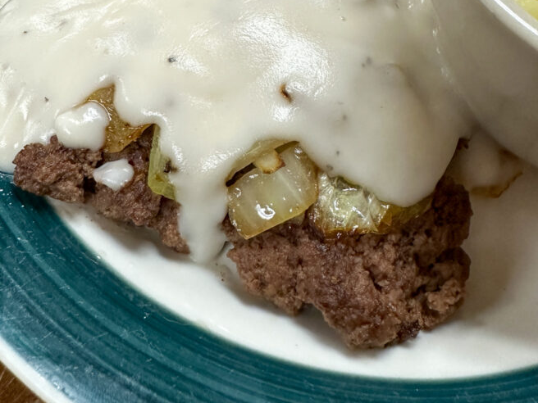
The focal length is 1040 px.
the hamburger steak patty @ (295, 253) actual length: 0.129 metres
